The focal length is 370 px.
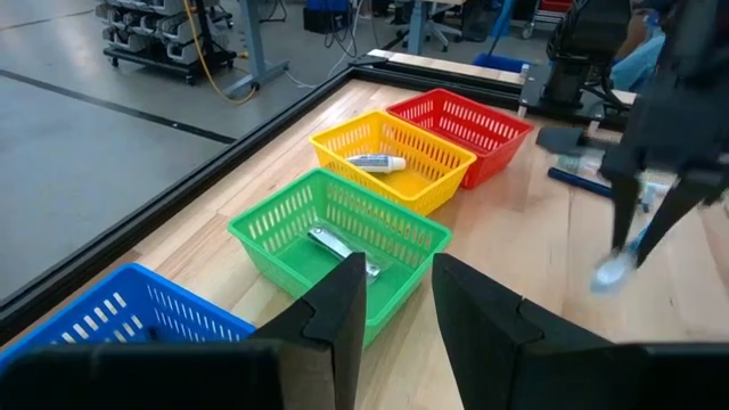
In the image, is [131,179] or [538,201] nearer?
[538,201]

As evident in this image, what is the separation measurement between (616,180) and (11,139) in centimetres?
287.0

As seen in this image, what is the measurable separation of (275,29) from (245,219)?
4154 mm

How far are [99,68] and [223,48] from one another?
39.89 inches

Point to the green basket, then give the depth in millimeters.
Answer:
(343, 232), 370 millimeters

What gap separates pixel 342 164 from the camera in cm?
38.1

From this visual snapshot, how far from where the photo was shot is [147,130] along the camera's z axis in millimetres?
2212

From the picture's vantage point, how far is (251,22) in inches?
102.51

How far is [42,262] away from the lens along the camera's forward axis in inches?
55.22

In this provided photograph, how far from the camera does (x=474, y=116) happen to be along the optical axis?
0.501 metres

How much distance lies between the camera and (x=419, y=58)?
76.8 centimetres

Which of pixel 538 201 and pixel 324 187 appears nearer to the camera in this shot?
pixel 324 187

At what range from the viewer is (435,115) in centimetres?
53.6

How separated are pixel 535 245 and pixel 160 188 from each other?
1844mm

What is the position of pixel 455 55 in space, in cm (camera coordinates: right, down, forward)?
(73.9, -129.6, 310.8)

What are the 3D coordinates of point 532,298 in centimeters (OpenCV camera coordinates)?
(14.4, 7.9, 32.1)

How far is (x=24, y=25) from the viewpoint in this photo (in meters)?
3.522

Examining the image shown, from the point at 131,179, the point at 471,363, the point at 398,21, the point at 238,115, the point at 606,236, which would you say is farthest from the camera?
the point at 398,21
